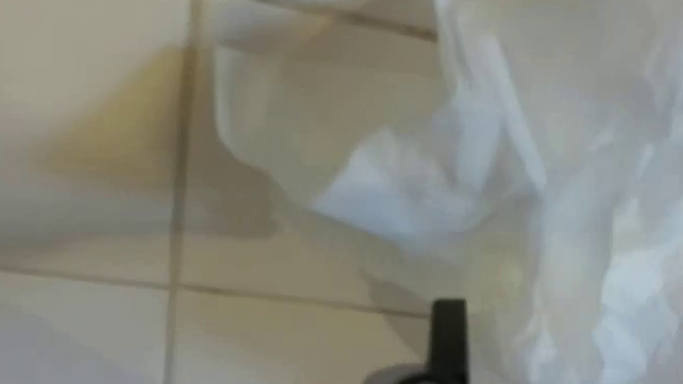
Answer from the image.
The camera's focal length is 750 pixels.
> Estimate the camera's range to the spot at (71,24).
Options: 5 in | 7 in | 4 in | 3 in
7 in
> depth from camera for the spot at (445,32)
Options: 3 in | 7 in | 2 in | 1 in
7 in
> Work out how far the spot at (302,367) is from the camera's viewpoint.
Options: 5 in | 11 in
11 in
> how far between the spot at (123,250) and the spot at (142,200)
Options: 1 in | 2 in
1 in
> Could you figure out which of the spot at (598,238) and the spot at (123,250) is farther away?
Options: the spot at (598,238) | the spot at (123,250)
the spot at (123,250)
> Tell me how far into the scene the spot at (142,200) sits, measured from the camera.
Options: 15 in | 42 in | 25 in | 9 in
9 in
